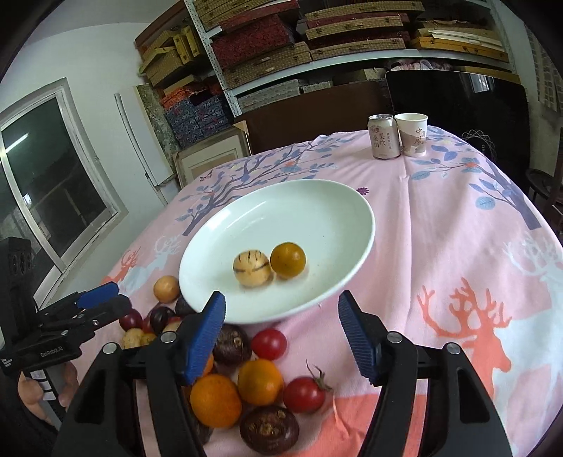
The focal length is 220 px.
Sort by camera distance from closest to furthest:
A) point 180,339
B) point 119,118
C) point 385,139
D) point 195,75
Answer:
point 180,339
point 385,139
point 119,118
point 195,75

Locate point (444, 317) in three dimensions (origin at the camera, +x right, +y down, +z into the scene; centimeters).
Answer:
(13.9, 6.7, 13.9)

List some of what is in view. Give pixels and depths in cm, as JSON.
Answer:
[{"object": "drink can", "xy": [383, 136], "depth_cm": 36.8}, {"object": "paper cup", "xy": [412, 133], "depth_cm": 33.6}, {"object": "small orange fruit", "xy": [287, 260], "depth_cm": 21.5}, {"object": "lone yellow fruit", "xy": [166, 289], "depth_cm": 27.1}, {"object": "pale striped fruit", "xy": [252, 269], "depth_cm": 23.3}, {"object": "white plate", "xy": [316, 207], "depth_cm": 32.0}]

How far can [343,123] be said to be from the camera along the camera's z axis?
1.04 m

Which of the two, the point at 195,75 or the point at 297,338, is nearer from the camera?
the point at 297,338

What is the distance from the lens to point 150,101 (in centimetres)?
118.0

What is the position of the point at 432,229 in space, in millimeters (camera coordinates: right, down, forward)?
(176, -12, 211)

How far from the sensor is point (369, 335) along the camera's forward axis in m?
0.08

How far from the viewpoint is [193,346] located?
0.07 m

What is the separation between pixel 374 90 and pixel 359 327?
1.23m

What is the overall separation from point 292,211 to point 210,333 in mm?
267

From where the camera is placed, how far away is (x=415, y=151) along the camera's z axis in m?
0.36

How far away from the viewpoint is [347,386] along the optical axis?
12.5 centimetres

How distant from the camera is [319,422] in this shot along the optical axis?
4.28 inches

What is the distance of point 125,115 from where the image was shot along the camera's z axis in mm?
1028

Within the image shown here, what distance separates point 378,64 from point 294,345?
4.610ft

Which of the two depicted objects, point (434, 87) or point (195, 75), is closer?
point (434, 87)

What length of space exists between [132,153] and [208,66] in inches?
35.99
